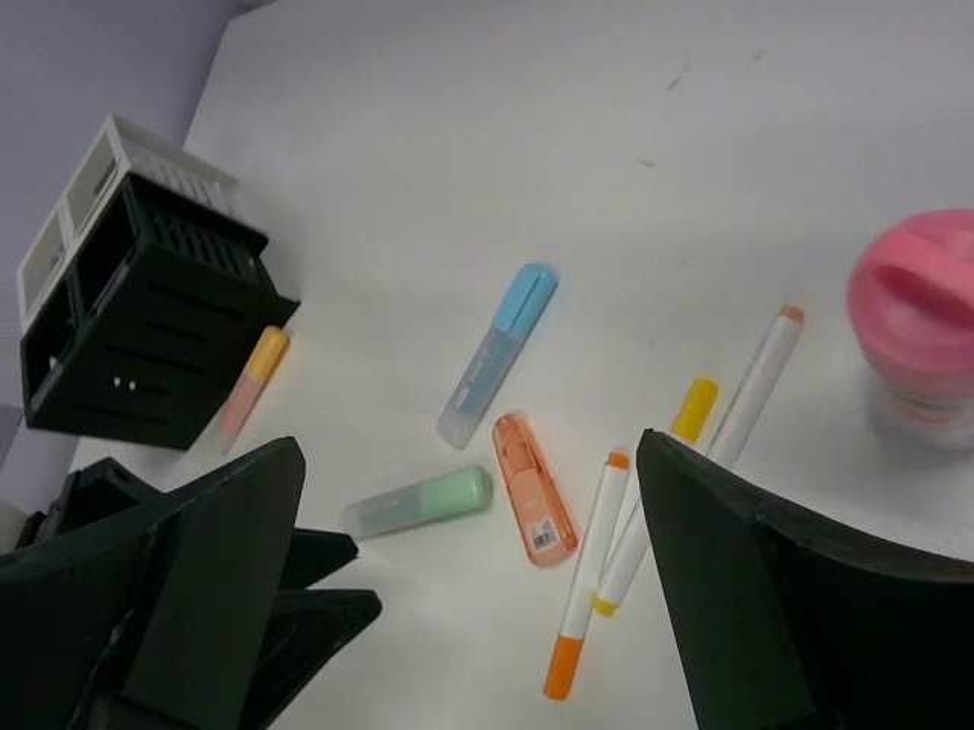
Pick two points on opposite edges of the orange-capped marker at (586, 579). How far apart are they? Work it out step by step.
Actual size ≈ 12.3 cm
Opposite edges: (554, 699), (621, 452)
Apparent size = √((621 - 554)² + (699 - 452)²) = 256 px
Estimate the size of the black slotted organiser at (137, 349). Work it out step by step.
Actual size ≈ 20.7 cm
Opposite edges: (88, 435), (225, 217)
Apparent size = √((225 - 88)² + (435 - 217)²) = 257 px
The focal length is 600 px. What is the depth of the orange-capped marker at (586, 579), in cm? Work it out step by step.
Distance = focal length · actual size / apparent size = 600 · 12.3 / 256 = 28.8 cm
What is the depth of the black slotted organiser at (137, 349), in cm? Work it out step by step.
Distance = focal length · actual size / apparent size = 600 · 20.7 / 257 = 48.3 cm
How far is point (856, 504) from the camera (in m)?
0.238
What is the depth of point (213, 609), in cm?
10.1
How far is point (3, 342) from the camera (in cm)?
65.4
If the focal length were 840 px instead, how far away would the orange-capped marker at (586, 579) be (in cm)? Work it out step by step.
Distance = focal length · actual size / apparent size = 840 · 12.3 / 256 = 40.4 cm
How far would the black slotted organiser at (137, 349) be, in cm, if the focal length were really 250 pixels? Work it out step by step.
Distance = focal length · actual size / apparent size = 250 · 20.7 / 257 = 20.1 cm
